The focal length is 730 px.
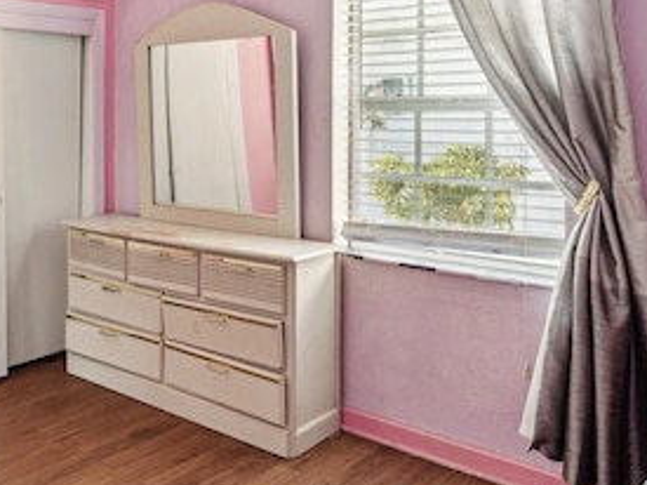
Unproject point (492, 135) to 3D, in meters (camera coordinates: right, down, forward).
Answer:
(0.64, -0.44, 3.06)

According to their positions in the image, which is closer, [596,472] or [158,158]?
[596,472]

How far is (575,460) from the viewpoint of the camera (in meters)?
2.76

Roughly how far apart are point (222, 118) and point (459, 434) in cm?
171

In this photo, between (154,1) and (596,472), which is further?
(154,1)

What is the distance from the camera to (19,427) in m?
3.26

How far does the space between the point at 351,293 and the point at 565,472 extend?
40.4 inches

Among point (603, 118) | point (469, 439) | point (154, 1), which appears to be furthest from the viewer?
point (154, 1)

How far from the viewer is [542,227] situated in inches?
119

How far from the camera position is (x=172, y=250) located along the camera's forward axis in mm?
3396

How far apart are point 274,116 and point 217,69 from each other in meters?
0.42

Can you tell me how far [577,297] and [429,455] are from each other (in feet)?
3.24

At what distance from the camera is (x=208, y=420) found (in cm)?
342

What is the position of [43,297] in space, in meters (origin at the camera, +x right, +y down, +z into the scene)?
(-1.59, 0.33, 4.05)

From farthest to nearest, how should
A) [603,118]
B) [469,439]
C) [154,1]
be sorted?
[154,1]
[469,439]
[603,118]

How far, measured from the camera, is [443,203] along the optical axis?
3.22 metres

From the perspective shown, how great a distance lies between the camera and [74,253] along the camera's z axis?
150 inches

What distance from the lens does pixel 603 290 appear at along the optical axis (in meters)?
2.71

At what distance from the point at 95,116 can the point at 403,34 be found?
1.86m

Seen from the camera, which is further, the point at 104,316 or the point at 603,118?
the point at 104,316

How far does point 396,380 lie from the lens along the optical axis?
336cm

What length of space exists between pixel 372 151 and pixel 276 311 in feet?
2.70

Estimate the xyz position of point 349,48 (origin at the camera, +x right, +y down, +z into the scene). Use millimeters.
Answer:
(110, -873, 3301)
